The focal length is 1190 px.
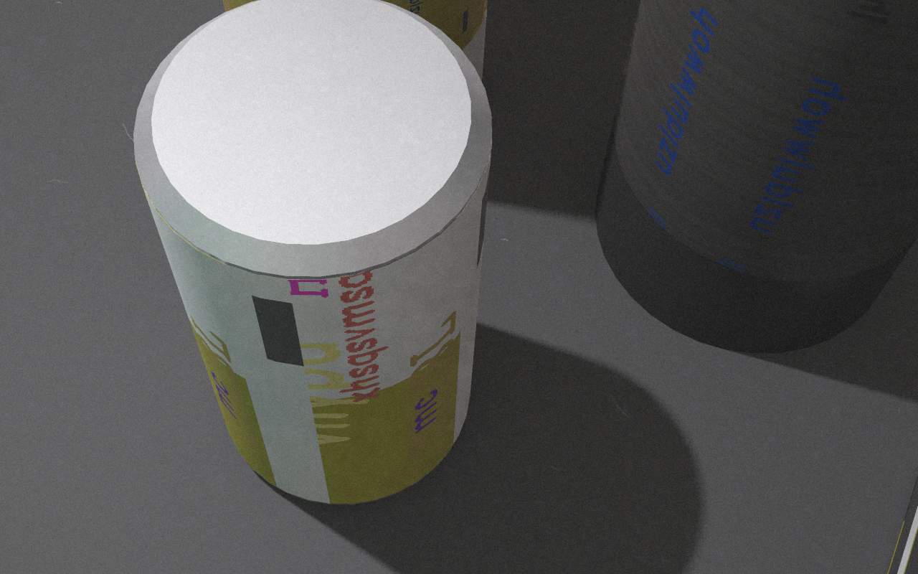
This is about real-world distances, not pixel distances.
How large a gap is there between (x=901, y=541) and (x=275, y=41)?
0.202m

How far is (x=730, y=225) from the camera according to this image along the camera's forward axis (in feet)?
0.937

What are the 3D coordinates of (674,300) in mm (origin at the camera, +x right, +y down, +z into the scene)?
(59, 4, 324)

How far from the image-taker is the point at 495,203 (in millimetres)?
355

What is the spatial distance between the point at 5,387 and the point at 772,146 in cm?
20.8

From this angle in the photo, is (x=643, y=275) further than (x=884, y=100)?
Yes

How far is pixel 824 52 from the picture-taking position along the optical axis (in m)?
0.229

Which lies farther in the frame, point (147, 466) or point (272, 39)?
point (147, 466)

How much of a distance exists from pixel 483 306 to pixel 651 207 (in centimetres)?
6.0

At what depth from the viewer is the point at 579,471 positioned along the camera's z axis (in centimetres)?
31.3

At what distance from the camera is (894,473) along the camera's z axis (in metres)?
0.316

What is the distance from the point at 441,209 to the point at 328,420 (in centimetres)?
6.8

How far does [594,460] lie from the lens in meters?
0.315

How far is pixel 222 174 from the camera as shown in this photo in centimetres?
20.9

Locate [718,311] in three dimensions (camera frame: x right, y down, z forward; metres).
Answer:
(0.069, 0.006, 0.317)

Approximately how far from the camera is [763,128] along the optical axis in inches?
9.99

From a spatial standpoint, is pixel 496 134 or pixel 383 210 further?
pixel 496 134
